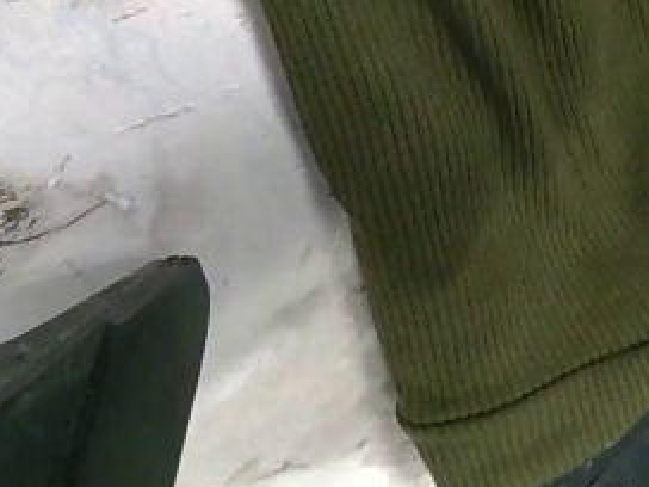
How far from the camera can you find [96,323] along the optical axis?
4.59 inches

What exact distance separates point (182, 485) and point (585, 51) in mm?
111

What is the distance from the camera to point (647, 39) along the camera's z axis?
174mm

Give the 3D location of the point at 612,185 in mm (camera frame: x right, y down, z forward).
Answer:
(58, -12, 184)

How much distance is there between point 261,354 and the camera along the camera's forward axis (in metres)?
0.180

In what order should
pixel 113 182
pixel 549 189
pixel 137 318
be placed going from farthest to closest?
pixel 549 189 > pixel 113 182 > pixel 137 318

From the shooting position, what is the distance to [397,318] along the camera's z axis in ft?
0.590

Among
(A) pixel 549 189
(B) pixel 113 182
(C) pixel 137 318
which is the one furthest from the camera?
(A) pixel 549 189

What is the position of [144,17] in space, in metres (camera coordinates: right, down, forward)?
(-0.027, -0.034, 0.144)

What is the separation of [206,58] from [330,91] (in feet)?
0.066

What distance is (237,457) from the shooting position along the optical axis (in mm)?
188

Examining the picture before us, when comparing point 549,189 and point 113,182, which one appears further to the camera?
point 549,189

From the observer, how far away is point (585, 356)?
0.198 m

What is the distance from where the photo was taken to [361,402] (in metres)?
0.195

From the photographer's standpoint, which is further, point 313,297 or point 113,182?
point 313,297

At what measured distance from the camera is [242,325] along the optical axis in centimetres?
17.5

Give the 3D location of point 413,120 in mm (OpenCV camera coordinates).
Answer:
(15, -21, 158)

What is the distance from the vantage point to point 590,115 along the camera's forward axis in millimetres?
173

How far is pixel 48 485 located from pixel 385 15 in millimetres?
85

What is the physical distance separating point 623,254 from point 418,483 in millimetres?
69

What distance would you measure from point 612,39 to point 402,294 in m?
0.062

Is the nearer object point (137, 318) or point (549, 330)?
point (137, 318)

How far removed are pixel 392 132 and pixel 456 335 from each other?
4.7 centimetres
